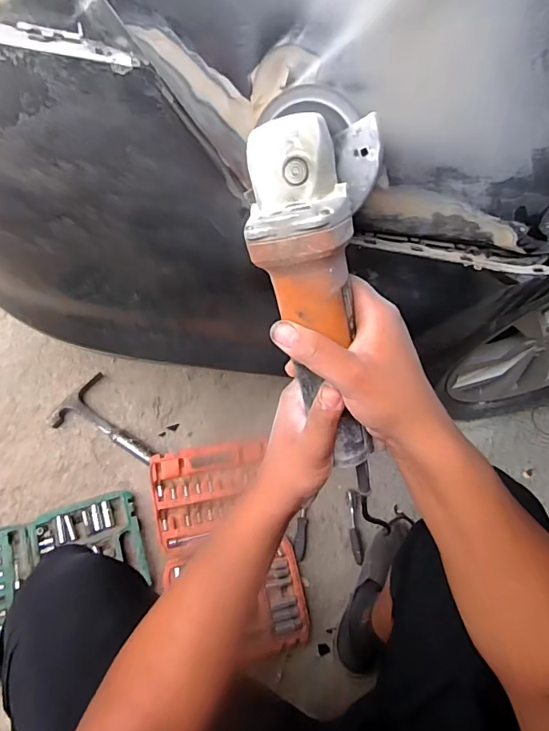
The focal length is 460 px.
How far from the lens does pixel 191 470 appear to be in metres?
0.908

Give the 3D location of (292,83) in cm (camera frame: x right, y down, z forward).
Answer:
(1.4, -21.3, 34.4)

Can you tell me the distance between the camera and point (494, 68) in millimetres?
352

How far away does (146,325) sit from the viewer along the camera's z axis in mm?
611

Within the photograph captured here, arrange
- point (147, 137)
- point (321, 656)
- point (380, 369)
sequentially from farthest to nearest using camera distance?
point (321, 656)
point (147, 137)
point (380, 369)

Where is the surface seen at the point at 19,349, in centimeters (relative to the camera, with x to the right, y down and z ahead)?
(-58.5, -3.6, 104.7)

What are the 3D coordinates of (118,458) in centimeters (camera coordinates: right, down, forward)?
(-32.9, 19.6, 95.9)

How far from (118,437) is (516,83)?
2.909ft

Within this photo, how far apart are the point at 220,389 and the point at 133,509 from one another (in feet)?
1.031

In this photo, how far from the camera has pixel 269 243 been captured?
31.0 centimetres

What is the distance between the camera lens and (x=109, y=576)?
1.565 feet

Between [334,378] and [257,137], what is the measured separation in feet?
0.579

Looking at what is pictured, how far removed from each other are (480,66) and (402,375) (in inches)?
9.62

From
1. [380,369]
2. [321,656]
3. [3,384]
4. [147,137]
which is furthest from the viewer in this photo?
[3,384]

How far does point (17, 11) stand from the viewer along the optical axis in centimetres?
33.5

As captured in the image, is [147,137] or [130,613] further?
[130,613]

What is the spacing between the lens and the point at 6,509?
2.918ft

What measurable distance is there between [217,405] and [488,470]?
29.51 inches

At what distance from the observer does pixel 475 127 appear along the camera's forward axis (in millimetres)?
384

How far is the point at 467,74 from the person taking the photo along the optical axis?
352 millimetres

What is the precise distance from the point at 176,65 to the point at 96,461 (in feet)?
2.641

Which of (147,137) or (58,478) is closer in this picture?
(147,137)

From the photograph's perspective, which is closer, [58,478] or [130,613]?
[130,613]
